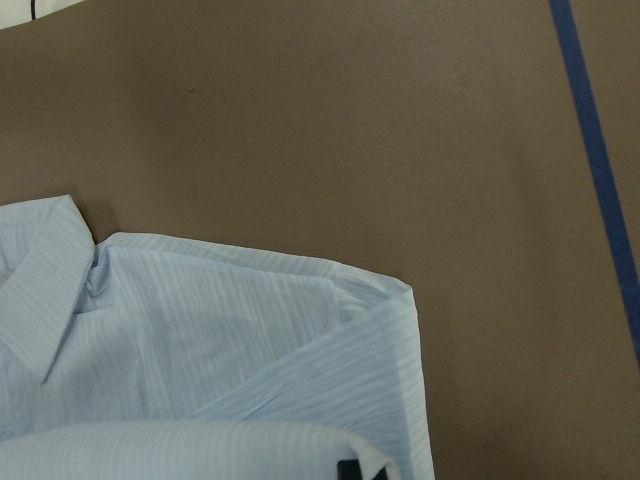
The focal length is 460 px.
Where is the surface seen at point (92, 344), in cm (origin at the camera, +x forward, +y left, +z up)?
(29.3, 14.5, -6.7)

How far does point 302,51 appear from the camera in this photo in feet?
0.896

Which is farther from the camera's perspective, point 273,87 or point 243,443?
point 273,87

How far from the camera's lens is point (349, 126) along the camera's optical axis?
269 mm

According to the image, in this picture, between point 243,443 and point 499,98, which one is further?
point 499,98

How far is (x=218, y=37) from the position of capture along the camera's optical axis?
0.282 metres

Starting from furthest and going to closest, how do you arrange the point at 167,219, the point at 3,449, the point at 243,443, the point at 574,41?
the point at 167,219
the point at 574,41
the point at 3,449
the point at 243,443

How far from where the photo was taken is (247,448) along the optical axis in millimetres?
190

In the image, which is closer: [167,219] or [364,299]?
[364,299]

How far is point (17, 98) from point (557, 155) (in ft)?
1.104

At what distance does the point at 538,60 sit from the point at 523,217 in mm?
86

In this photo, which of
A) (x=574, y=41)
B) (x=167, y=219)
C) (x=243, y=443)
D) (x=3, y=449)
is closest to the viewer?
(x=243, y=443)

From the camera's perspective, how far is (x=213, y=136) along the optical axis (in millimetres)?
282

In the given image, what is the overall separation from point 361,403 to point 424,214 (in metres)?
0.112

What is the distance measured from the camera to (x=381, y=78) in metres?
0.265

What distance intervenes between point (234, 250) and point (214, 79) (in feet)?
0.345

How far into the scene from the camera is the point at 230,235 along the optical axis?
28.0cm

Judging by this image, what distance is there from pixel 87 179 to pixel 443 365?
247 mm

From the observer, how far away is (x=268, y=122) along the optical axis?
27.7 cm

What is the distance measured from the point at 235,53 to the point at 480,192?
6.55 inches

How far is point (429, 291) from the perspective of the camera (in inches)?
10.26

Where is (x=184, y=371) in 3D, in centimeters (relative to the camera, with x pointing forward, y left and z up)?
(28.4, 8.4, -8.2)

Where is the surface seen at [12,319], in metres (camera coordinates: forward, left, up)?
(0.303, 0.203, -0.053)
